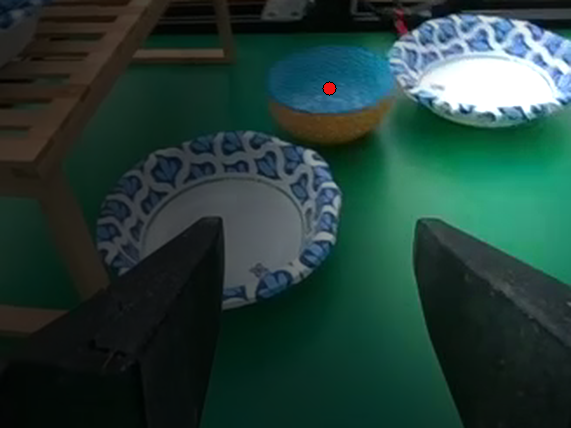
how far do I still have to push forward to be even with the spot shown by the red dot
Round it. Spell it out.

Forty-four centimetres

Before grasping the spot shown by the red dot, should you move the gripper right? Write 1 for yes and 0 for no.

1

